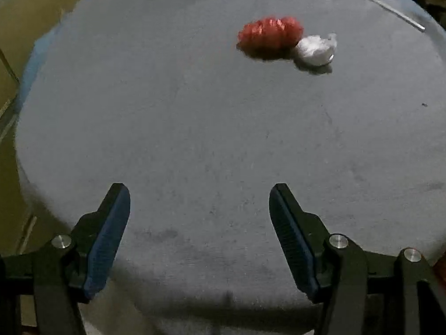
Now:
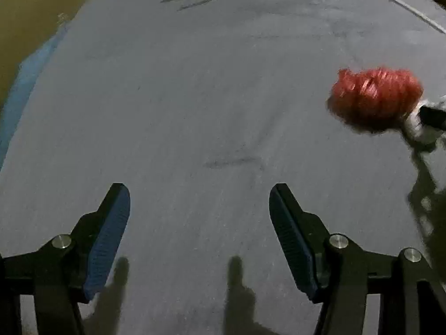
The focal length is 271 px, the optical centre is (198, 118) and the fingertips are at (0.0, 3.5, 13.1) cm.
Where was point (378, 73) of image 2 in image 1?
[266, 20]
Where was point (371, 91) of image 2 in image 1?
[257, 30]
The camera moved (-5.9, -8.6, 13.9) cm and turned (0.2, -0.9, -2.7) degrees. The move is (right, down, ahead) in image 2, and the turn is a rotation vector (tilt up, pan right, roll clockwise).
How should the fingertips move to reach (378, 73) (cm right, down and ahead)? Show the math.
Match in image 1: (266, 20)
Lens distortion: too large to triangulate
Estimated depth ≈ 20.1 cm
Right of the camera ≈ 16.1 cm
Down from the camera ≈ -4.0 cm
From the fingertips = (right, down, depth) - fingertips = (16.1, -4.0, 20.1) - (0.0, 3.5, 13.1) = (16.1, -7.5, 7.0) cm
Between the fingers? no
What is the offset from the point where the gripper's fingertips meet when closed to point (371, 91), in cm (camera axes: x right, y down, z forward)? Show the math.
Match in image 1: (257, 30)
Lens distortion: too large to triangulate
Estimated depth ≈ 20.0 cm
Right of the camera ≈ 15.0 cm
Down from the camera ≈ -2.3 cm
From the fingertips = (right, down, depth) - fingertips = (15.0, -2.3, 20.0) - (0.0, 3.5, 13.1) = (15.0, -5.8, 6.9) cm
Between the fingers? no
